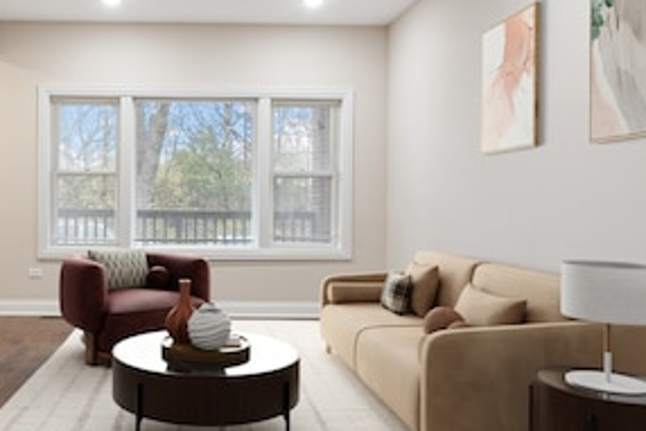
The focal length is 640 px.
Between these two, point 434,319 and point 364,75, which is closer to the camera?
point 434,319

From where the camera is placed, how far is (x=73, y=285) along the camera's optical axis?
426 cm

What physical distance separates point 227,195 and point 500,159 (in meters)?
2.98

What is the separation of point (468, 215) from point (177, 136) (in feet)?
9.91

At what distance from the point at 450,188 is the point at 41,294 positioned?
3913 mm

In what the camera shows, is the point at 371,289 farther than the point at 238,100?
No

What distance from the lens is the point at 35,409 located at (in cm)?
333

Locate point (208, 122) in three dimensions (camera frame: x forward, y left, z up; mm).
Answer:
(6492, 1200, 958)

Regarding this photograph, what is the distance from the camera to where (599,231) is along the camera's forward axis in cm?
347

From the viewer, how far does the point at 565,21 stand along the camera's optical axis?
375cm

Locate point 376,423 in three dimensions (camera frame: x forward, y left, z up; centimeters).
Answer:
(352, -25, -109)

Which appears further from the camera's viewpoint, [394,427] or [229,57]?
[229,57]

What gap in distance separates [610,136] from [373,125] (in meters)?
3.57

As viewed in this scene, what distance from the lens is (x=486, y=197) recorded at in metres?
4.69

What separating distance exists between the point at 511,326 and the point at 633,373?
0.49 meters

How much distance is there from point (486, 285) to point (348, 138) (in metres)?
2.91

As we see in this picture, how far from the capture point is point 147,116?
20.8ft

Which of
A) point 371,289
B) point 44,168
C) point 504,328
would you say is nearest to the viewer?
point 504,328

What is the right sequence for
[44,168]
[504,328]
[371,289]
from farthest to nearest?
[44,168], [371,289], [504,328]

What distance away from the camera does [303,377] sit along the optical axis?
4.26m

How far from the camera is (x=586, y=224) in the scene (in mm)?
3578

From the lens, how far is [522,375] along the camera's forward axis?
9.71 ft

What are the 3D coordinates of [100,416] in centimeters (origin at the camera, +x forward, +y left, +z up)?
(331, 120, -108)
